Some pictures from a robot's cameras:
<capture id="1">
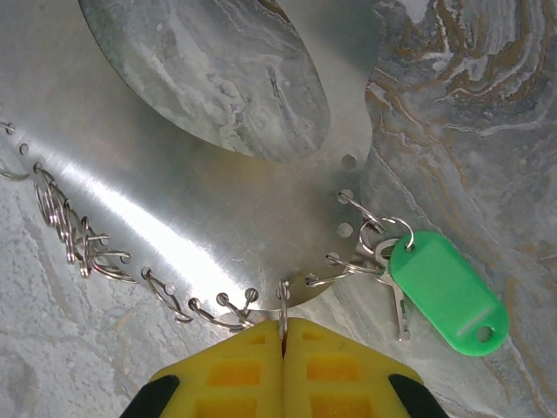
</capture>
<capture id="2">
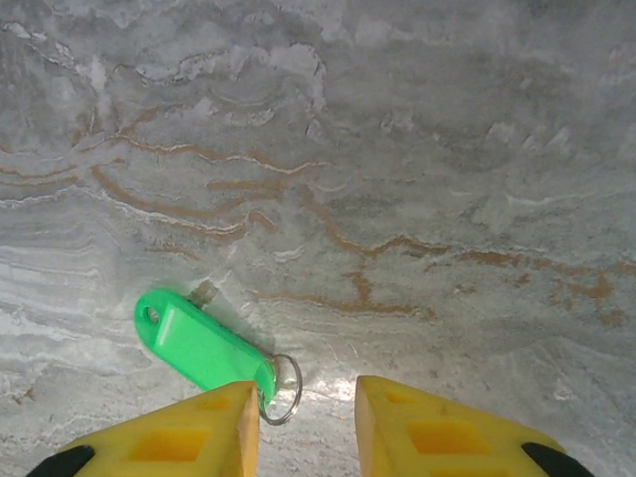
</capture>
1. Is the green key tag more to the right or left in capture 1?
Right
